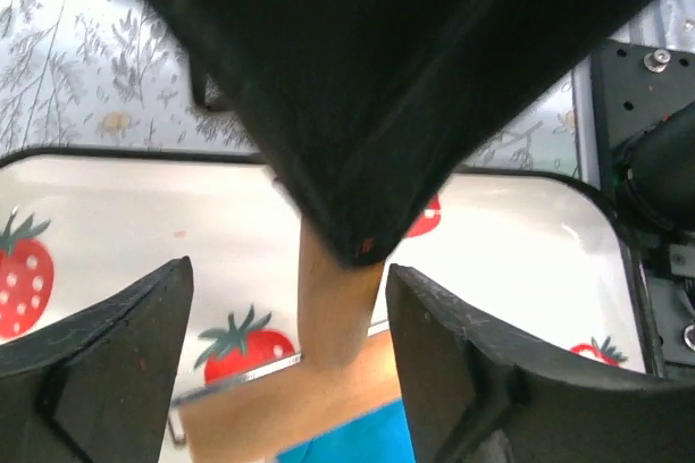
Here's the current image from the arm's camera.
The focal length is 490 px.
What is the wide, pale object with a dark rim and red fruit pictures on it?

It is a tray decorated with strawberries.

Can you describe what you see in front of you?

My dark gripper fingers are on either side of an upright wooden cylinder that meets a flat wooden piece. Beneath them is a light surface with a dark rim and a fruit pattern, and something bright blue shows at the bottom. Behind it is a grey and white surface with a plant pattern, and some black hardware with a bolt is on the right.

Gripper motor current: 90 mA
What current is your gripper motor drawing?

90 mA

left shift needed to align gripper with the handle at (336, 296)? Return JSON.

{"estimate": false}

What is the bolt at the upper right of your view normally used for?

Fastening parts together

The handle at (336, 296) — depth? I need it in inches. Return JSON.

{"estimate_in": 4.9}

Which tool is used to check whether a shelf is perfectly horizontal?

A spirit level

